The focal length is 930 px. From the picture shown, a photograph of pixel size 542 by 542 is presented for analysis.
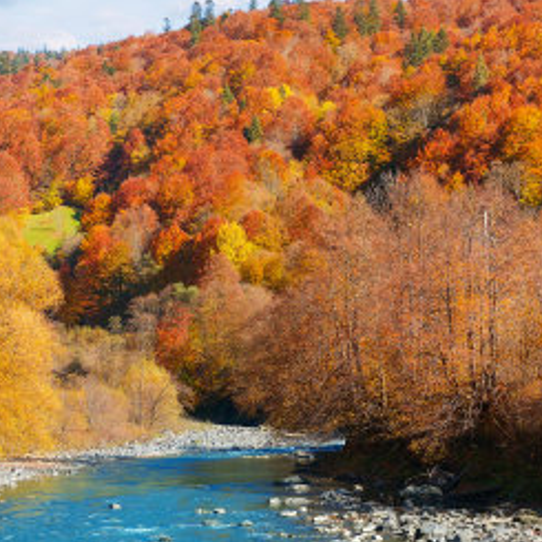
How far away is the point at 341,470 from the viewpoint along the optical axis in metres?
47.6

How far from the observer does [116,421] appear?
258 feet

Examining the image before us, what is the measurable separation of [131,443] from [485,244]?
39.1 m

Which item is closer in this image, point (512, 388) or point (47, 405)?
point (512, 388)

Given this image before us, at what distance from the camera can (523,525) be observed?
101 feet

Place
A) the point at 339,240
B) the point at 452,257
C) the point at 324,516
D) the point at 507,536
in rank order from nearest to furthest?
the point at 507,536, the point at 324,516, the point at 452,257, the point at 339,240

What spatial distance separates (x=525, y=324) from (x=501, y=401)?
10.4 feet

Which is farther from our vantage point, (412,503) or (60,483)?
(60,483)

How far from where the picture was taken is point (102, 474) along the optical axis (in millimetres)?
49168

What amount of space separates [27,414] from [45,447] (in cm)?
647

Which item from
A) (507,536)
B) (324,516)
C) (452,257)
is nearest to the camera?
(507,536)

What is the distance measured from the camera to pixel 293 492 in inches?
1630

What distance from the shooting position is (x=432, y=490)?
38122 millimetres

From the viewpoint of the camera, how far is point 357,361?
44315 millimetres

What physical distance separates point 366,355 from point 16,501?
16.4m

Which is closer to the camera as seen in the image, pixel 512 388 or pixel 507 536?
pixel 507 536

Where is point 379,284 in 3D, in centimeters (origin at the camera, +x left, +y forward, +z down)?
(-497, 4468, 47)

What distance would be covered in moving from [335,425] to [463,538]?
17.7 meters

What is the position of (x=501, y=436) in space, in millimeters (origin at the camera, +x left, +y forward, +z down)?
(-8772, 38472, 6165)

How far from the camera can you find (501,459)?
37.7 metres

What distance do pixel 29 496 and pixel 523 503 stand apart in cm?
1931

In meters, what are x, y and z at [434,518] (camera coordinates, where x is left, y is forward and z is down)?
(-5.23, 32.76, 7.84)

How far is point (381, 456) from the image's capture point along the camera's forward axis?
45450mm
